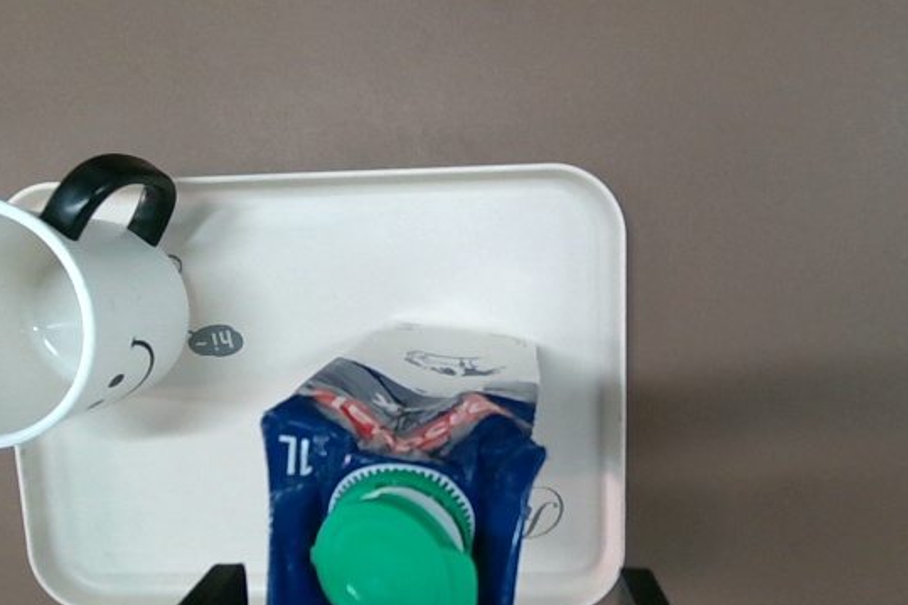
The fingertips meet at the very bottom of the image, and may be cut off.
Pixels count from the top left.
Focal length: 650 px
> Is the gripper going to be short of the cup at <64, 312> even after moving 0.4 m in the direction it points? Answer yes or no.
No.
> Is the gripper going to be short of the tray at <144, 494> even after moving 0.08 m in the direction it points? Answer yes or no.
Yes.
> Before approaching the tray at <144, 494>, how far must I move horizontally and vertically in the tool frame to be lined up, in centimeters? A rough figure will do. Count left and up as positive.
17, -4
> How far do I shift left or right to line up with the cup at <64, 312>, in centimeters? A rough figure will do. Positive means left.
19
